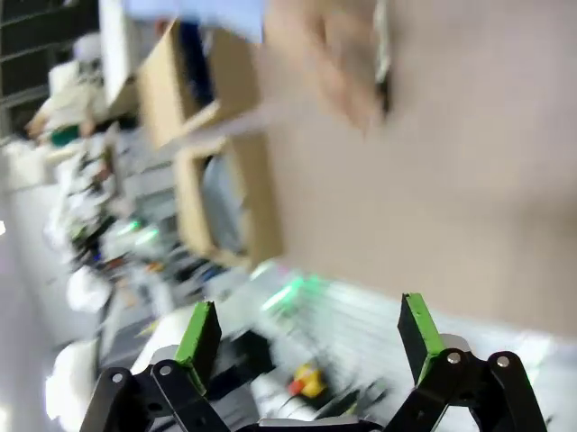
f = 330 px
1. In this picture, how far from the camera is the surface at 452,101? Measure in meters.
Roughly 0.303 meters.
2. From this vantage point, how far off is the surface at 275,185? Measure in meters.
Roughly 0.607 meters.
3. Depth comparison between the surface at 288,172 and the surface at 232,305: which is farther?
The surface at 232,305.
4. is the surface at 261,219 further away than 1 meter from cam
No.
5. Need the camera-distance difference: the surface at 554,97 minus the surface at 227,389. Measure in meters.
Roughly -2.693 meters.
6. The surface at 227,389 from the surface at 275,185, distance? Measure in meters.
Roughly 2.925 meters.
